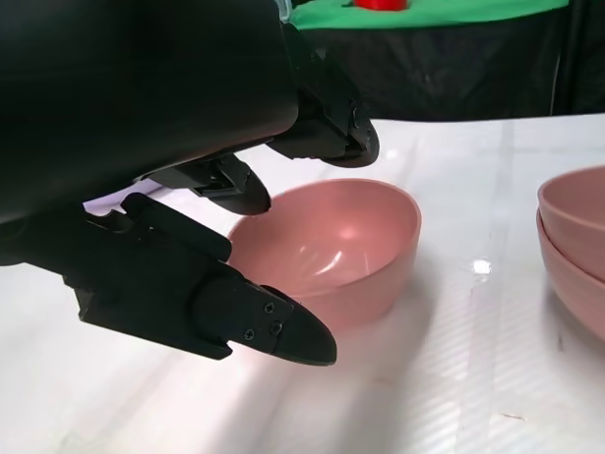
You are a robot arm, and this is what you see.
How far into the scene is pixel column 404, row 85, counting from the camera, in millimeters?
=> 693 millimeters
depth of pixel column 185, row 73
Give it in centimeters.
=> 6.7 centimeters
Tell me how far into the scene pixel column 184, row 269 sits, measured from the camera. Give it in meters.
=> 0.098 meters
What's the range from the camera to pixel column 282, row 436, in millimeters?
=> 179 millimeters
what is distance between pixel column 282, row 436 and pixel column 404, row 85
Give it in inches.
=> 25.6 inches
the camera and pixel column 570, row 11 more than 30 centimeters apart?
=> yes
